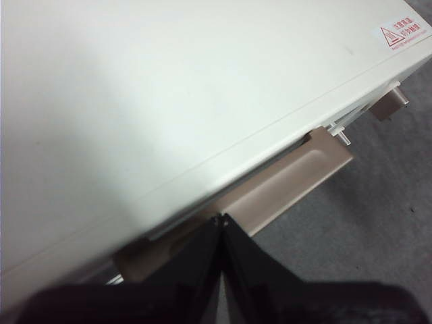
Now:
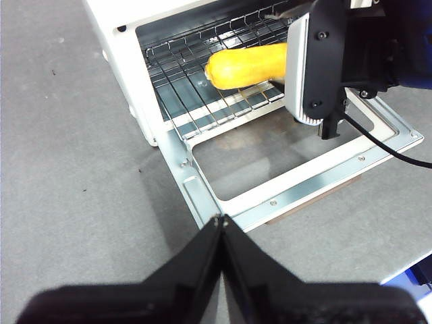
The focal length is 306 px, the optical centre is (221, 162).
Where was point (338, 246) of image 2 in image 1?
out of view
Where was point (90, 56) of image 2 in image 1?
out of view
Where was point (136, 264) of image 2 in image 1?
out of view
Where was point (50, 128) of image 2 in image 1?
out of view
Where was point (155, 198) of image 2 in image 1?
out of view
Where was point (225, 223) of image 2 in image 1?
on the gripper
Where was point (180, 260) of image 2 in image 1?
on the gripper
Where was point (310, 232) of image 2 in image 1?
out of view
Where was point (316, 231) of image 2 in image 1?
out of view
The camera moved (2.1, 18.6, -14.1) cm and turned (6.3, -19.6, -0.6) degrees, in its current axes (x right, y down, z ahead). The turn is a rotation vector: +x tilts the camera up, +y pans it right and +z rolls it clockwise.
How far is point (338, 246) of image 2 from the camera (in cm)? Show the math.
Same point in image 1: out of view, so can't triangulate
Estimated depth ≈ 34.7 cm
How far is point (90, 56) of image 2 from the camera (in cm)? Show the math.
Same point in image 1: out of view, so can't triangulate
Estimated depth ≈ 52.9 cm
